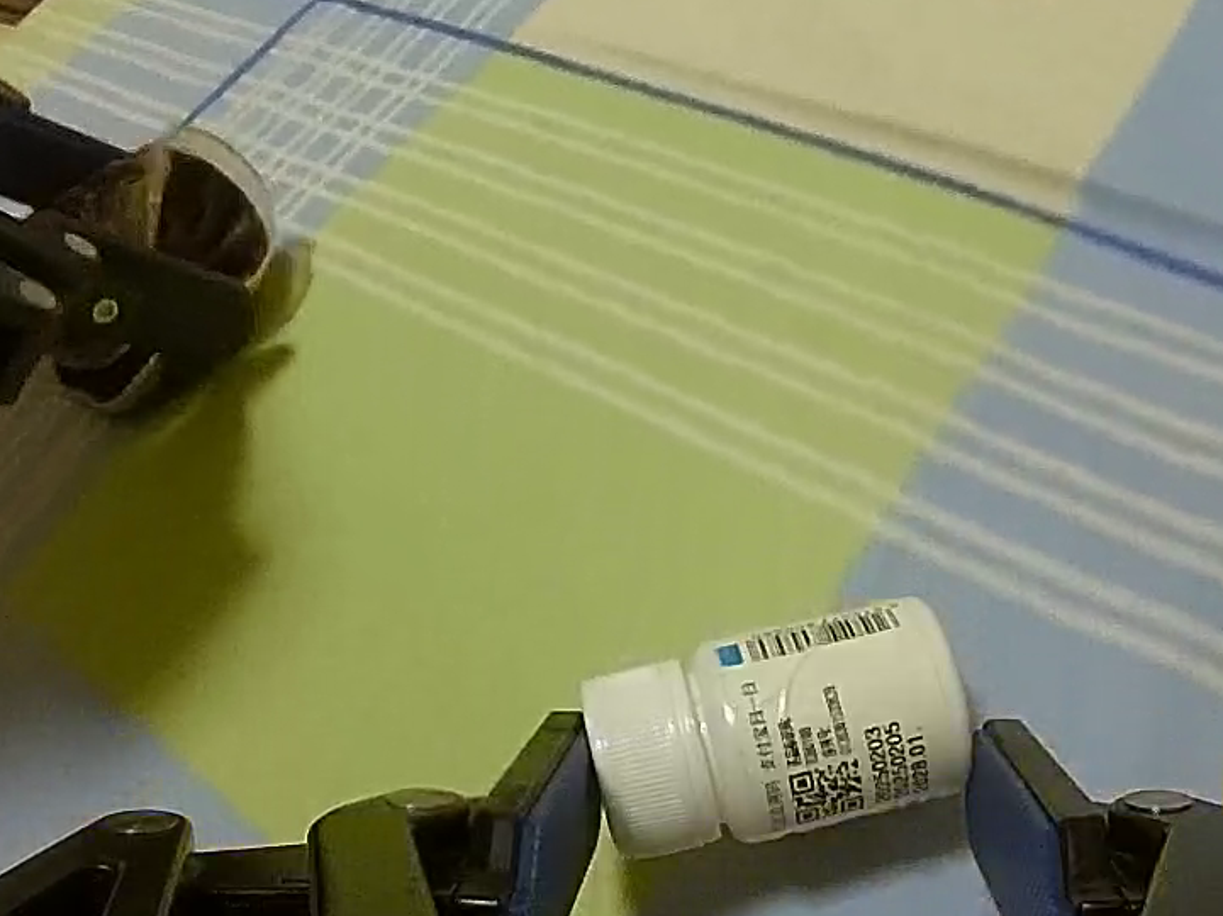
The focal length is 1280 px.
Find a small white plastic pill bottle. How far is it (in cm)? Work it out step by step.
Position in the image: (787, 747)
Edges: (758, 630), (805, 833)
Size in pixels = sqrt((805 - 758)^2 + (833 - 630)^2) = 208 px
True size: about 2.5 cm
Depth = focal length * true size / size in pixels = 1280 * 2.5 / 208 = 15.4 cm
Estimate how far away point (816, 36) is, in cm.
28.0
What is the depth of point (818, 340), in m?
0.232
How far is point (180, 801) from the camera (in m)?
0.194
